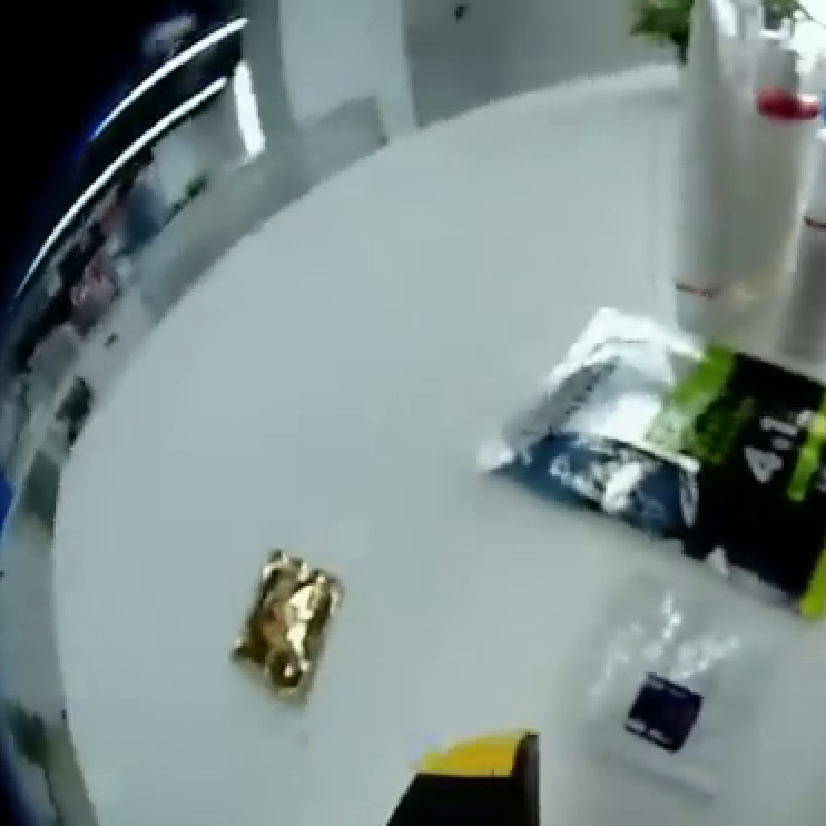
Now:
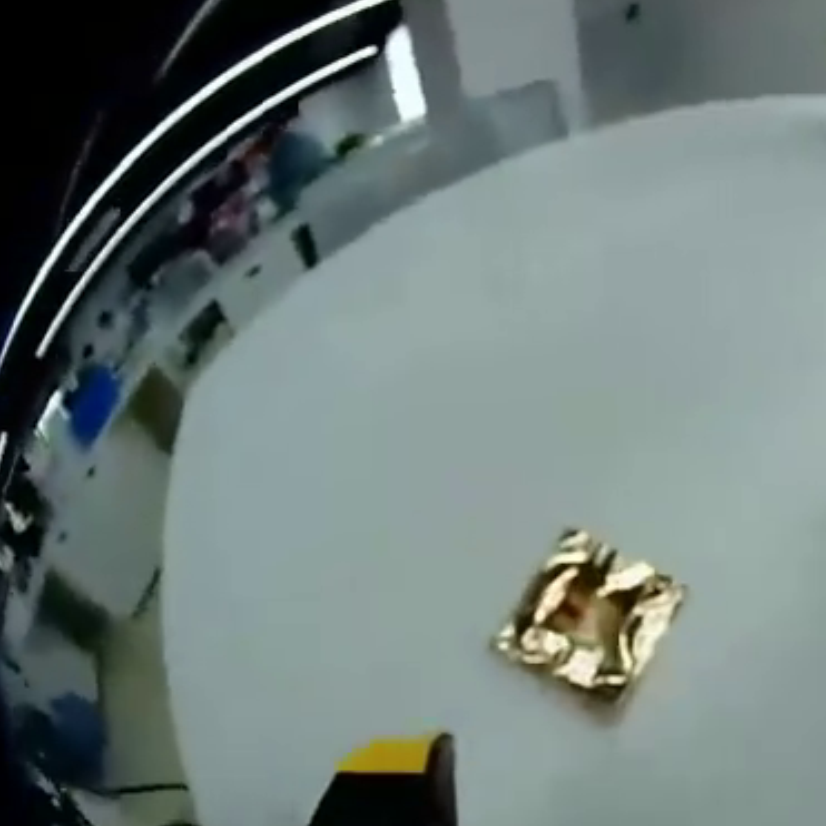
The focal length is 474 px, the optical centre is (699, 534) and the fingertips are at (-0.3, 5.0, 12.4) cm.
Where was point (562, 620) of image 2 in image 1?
[268, 627]
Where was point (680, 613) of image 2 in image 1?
[339, 608]
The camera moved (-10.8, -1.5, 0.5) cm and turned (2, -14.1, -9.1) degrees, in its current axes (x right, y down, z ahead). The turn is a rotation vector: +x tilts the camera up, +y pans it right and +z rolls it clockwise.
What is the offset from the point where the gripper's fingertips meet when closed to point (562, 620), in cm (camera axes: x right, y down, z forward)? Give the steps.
Same point in image 1: (268, 627)
Lens distortion: too large to triangulate
Depth ≈ 18.5 cm
Right of the camera ≈ -5.6 cm
Down from the camera ≈ 3.5 cm
Offset = (right, down, depth) − fingertips = (-5.6, 3.5, 18.5) − (-0.3, 5.0, 12.4) = (-5.3, -1.5, 6.1) cm
Between the fingers? no
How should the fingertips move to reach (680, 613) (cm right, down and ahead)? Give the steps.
Same point in image 1: (339, 608)
Lens distortion: too large to triangulate
Depth ≈ 18.4 cm
Right of the camera = (x − centre x) × depth / focal length = (680 − 699) × 18.4 / 474 = -0.7 cm
Down from the camera = (y − centre y) × depth / focal length = (613 − 534) × 18.4 / 474 = 3.1 cm
Offset = (right, down, depth) − fingertips = (-0.7, 3.1, 18.4) − (-0.3, 5.0, 12.4) = (-0.4, -1.9, 6.0) cm
Between the fingers? no
